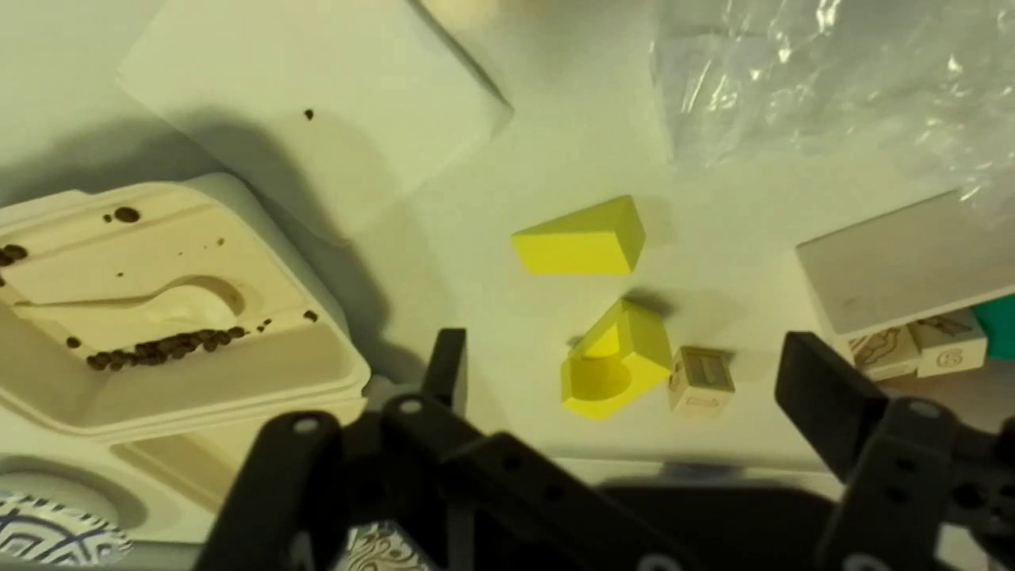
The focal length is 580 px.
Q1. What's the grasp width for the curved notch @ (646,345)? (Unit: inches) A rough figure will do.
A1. Looks like 2 in.

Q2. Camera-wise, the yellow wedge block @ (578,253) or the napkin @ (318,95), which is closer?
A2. The napkin is closer.

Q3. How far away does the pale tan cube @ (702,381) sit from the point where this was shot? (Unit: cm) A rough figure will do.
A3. It's about 35 cm away.

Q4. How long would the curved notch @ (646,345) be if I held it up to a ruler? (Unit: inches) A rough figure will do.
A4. Best guess, 3 in.

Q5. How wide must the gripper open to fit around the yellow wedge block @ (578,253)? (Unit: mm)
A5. About 33 mm.

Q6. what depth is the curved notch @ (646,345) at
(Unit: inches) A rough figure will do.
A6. Depth: 12 in.

